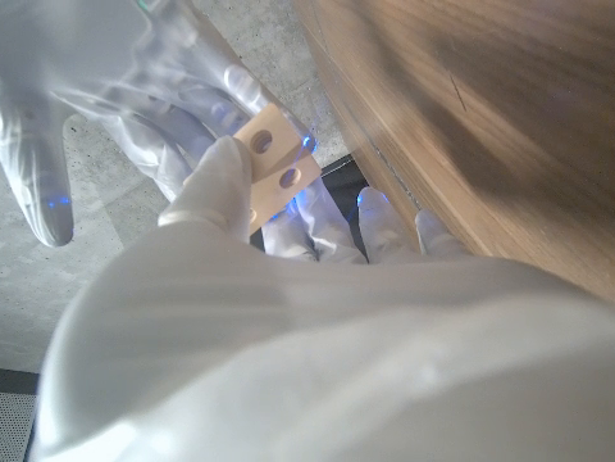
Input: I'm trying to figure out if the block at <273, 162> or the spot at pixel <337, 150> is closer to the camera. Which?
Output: The block at <273, 162>
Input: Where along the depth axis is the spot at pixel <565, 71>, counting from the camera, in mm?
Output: 92 millimeters
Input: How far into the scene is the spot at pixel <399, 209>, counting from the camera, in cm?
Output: 49.8 centimeters
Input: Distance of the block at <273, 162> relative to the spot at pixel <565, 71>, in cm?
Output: 11.8 centimeters
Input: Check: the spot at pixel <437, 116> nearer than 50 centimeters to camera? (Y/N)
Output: Y
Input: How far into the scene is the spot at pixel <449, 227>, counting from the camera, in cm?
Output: 28.1 centimeters
